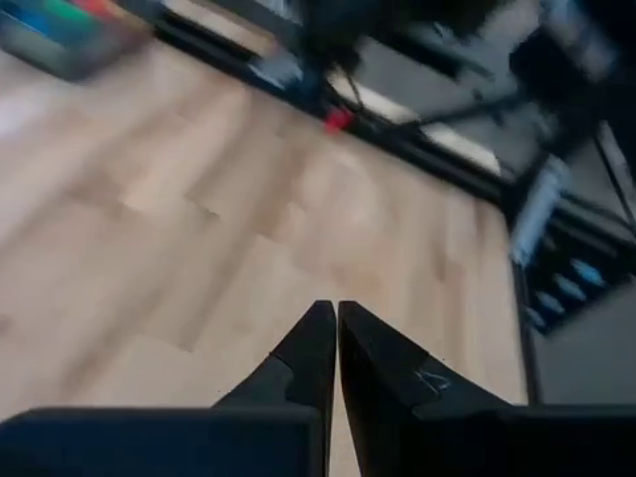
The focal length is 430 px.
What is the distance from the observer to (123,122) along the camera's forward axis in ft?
1.599

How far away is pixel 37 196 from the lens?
37.6cm

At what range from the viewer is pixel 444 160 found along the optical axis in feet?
2.271

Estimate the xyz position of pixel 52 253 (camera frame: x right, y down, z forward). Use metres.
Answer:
(-0.221, 0.013, 0.345)

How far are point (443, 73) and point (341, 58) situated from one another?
0.447 meters

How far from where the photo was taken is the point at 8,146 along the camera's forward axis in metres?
0.401

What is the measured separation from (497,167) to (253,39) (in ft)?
1.547

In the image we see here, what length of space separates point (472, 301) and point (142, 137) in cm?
42.7

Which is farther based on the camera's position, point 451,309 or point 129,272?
point 451,309

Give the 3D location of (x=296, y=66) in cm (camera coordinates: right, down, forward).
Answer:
(-3.4, -26.1, 65.3)

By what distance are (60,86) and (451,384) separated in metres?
0.567

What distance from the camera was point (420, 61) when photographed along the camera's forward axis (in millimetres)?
987

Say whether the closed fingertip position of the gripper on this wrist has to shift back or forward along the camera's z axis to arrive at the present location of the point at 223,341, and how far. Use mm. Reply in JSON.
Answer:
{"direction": "forward", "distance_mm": 244}

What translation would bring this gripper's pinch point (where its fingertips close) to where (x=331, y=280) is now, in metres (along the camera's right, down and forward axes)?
(0.009, 0.023, 0.338)

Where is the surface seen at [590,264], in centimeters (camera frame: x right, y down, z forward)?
(43.4, 4.1, 70.1)

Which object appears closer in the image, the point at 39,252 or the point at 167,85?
the point at 39,252

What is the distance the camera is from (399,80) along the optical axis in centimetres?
101.8

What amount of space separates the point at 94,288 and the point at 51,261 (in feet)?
0.141

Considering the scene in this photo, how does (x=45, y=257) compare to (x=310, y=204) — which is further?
(x=310, y=204)

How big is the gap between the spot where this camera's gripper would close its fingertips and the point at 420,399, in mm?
51

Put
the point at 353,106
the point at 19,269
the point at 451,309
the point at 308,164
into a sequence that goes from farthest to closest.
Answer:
the point at 353,106
the point at 308,164
the point at 451,309
the point at 19,269

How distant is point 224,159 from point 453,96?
2.297 ft

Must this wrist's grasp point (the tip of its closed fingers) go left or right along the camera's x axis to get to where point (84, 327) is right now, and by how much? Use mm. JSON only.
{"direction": "left", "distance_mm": 183}

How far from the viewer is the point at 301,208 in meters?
0.506

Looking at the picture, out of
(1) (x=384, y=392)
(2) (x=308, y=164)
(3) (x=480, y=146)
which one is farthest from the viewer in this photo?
(3) (x=480, y=146)

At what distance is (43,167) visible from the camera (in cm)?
40.1

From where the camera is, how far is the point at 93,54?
1.662 ft
